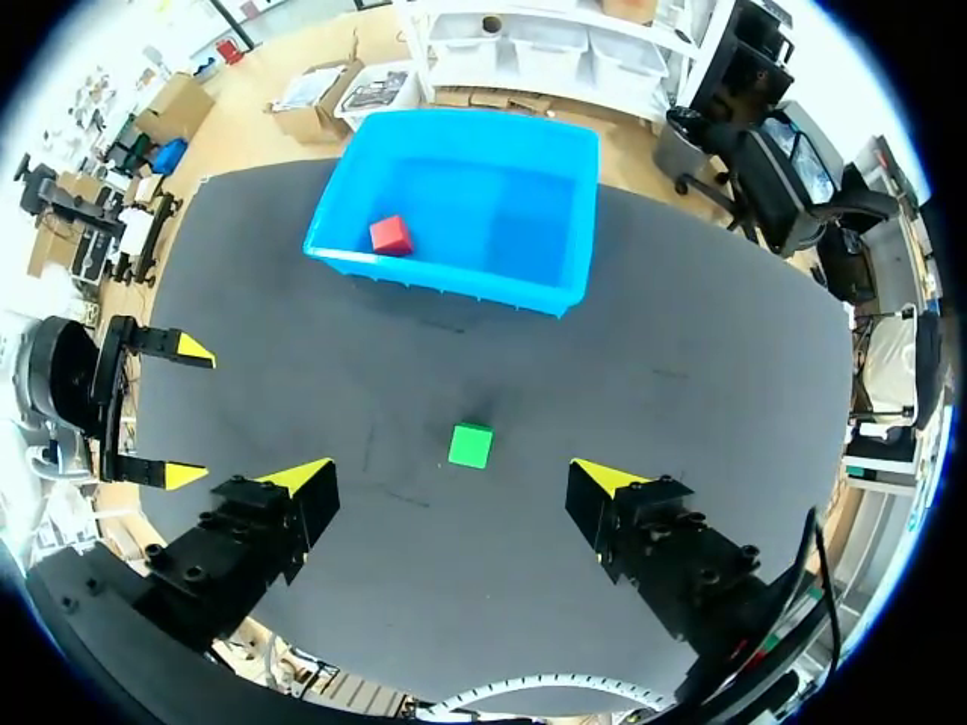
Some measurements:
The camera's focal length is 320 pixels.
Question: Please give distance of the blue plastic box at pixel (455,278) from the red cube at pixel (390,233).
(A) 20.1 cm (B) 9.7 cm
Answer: (B)

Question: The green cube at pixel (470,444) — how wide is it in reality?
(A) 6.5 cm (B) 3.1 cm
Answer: (B)

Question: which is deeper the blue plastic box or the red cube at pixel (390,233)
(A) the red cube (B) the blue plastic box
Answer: (A)

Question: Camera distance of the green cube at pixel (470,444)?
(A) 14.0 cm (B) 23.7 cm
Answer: (B)

